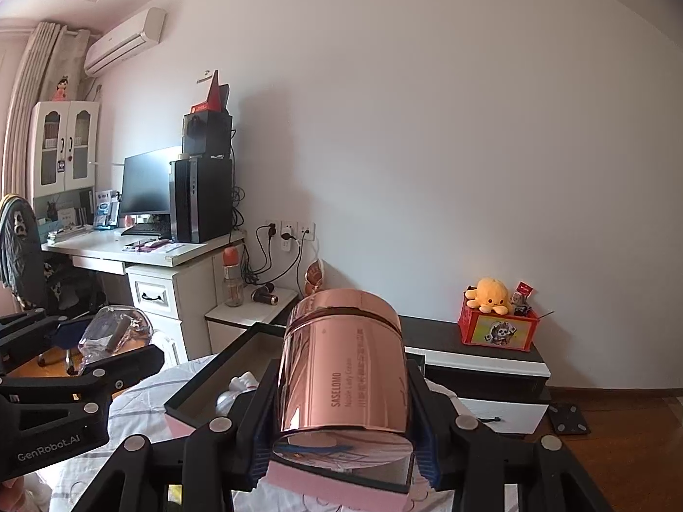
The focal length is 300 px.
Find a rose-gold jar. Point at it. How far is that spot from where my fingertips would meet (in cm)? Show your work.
Where the fingertips would meet: at (343, 375), depth: about 12.9 cm
Rose-gold jar: at (342, 375), depth: about 8.4 cm
Ahead = object depth - fingertip depth = 8.4 - 12.9 = -4.5 cm
Right of the fingertips: about -0.1 cm
Down from the fingertips: about -1.3 cm
Total distance = sqrt(ahead^2 + right^2 + down^2) = sqrt((-4.5)^2 + (-0.1)^2 + (-1.3)^2) = 4.7 cm
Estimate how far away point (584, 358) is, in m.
1.253
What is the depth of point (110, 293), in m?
1.944
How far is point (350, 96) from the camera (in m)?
1.138
